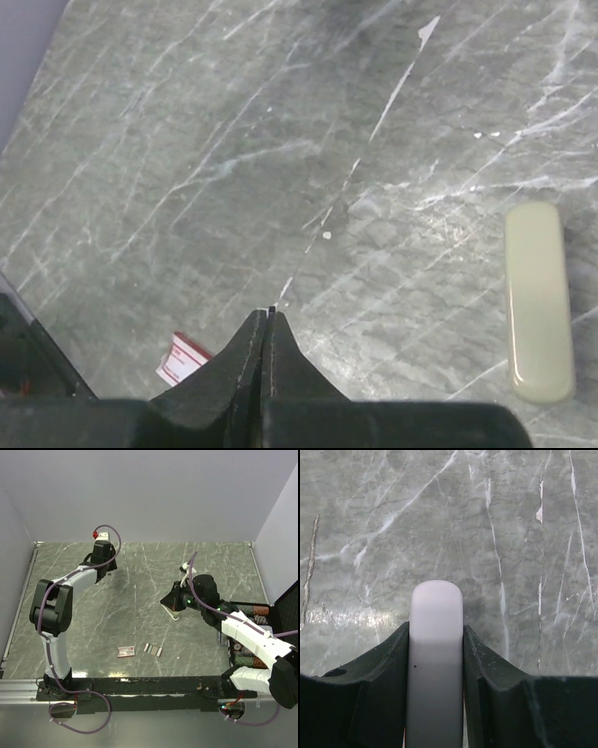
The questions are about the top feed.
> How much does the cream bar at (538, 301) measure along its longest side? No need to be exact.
In real life, the cream bar at (538, 301) is about 0.10 meters long.
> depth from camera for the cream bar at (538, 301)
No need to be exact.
The camera sees the cream bar at (538, 301) at a depth of 0.22 meters.
